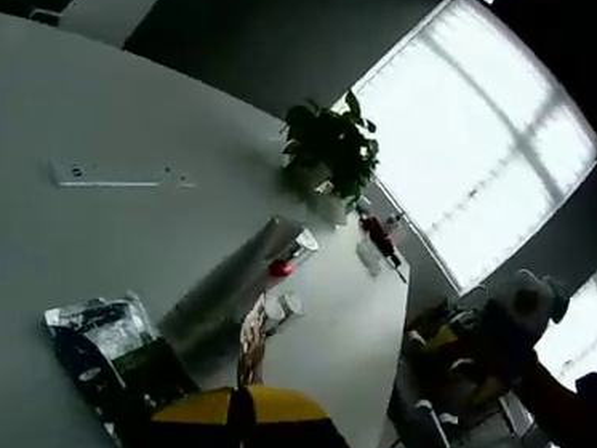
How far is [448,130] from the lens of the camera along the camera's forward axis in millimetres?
2359

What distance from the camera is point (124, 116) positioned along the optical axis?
22.58 inches

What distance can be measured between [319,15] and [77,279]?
2913 mm

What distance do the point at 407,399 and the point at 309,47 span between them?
2.604 m

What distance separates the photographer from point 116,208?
0.392 metres

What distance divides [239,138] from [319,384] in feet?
2.634

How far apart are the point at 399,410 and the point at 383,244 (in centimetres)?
81.5

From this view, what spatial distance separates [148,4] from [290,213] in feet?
8.301

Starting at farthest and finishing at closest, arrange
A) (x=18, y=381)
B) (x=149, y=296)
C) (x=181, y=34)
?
(x=181, y=34)
(x=149, y=296)
(x=18, y=381)

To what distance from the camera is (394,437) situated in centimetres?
121.8

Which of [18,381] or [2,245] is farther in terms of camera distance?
[2,245]

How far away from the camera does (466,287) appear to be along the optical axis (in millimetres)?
2378

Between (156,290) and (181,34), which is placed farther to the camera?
(181,34)

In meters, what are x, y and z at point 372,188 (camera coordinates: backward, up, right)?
(-2.541, 0.273, 0.569)

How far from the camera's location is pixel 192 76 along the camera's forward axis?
287.6 cm

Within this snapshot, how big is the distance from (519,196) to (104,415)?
9.085 feet

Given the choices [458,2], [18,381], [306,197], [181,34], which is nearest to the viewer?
[18,381]

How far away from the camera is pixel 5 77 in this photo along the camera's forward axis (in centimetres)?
35.3

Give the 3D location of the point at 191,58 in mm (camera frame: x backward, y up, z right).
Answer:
(-2860, 1614, -967)

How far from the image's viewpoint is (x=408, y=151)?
247.7 centimetres

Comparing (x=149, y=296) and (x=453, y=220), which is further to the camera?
(x=453, y=220)

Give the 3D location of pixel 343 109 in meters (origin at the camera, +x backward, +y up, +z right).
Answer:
(-2.545, 0.891, 0.375)

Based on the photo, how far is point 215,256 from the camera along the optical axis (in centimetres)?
50.0
